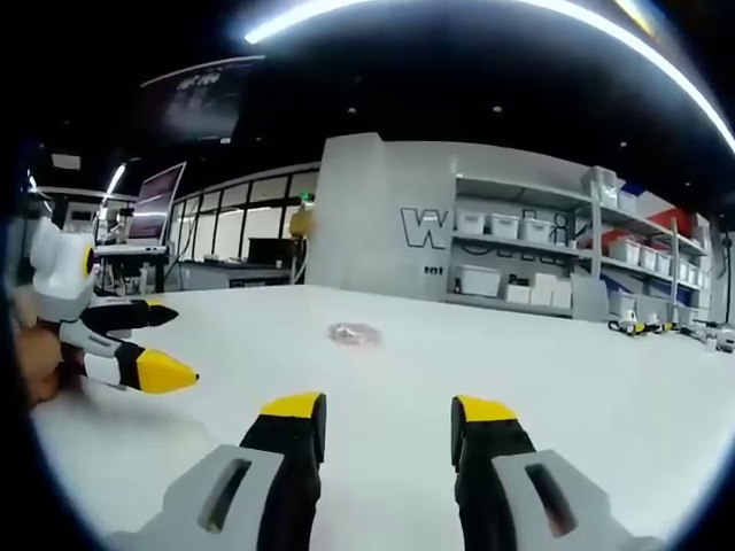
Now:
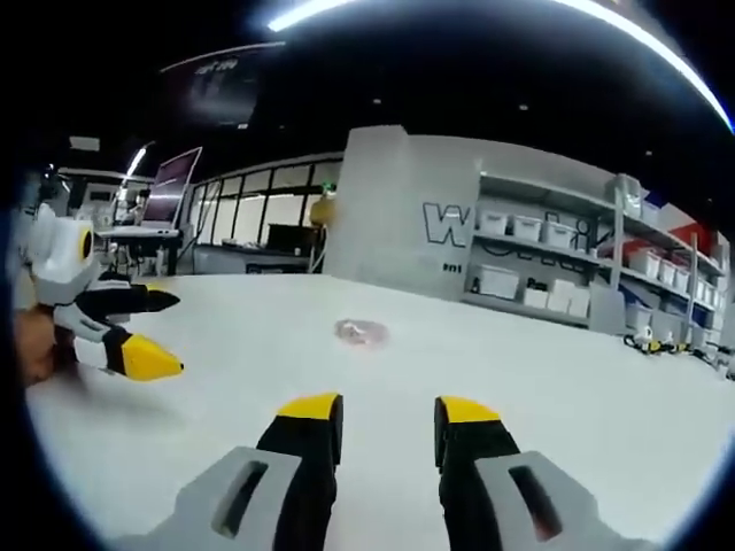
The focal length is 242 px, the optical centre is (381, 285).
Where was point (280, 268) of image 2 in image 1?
[263, 281]
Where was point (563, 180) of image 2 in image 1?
[538, 177]
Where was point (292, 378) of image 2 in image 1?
[297, 380]
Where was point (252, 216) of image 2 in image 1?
[231, 231]
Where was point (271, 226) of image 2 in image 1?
[251, 240]
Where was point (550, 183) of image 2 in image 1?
[526, 180]
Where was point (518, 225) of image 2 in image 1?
[496, 224]
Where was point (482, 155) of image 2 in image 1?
[456, 158]
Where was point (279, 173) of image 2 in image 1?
[257, 186]
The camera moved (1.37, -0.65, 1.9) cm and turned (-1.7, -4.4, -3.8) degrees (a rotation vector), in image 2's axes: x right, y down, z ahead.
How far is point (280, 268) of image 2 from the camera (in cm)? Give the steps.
In image 1: (263, 281)
Lens distortion: too large to triangulate
Estimated depth: about 256.2 cm
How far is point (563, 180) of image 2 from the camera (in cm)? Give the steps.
In image 1: (538, 177)
Lens distortion: too large to triangulate
Estimated depth: about 231.7 cm
